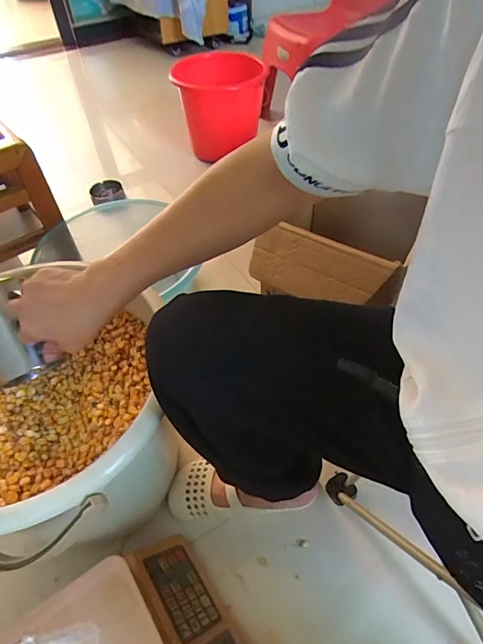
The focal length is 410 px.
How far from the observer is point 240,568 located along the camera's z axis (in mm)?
604

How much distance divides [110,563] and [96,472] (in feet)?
0.620

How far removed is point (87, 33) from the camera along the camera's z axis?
222.6 centimetres

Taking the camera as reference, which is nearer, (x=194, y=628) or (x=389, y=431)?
(x=389, y=431)

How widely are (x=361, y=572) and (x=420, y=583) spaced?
8.4cm

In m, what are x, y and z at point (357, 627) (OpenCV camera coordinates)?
(0.160, 0.422, 0.568)

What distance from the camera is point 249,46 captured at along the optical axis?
204.6 cm

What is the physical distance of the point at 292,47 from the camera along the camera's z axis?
1.256m

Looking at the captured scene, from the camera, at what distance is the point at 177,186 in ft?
5.843

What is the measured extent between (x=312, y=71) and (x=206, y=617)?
2.031ft

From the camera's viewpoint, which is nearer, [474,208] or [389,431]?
[474,208]

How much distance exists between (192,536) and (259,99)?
1254 millimetres

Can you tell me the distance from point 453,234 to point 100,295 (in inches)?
12.23

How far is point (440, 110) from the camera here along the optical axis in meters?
0.252

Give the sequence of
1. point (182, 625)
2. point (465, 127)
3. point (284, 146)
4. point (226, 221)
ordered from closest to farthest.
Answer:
point (465, 127), point (284, 146), point (226, 221), point (182, 625)

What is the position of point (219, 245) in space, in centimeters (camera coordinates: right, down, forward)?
(-2.1, -7.3, 39.3)

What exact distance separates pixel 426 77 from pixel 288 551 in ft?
2.030

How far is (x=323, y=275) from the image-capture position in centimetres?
56.2

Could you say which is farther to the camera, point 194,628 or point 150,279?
point 194,628

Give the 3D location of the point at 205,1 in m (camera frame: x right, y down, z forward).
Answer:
(-0.159, -1.418, 1.818)

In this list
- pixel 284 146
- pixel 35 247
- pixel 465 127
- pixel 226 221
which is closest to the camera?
pixel 465 127

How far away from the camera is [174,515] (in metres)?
0.647

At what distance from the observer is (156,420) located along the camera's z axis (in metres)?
0.427
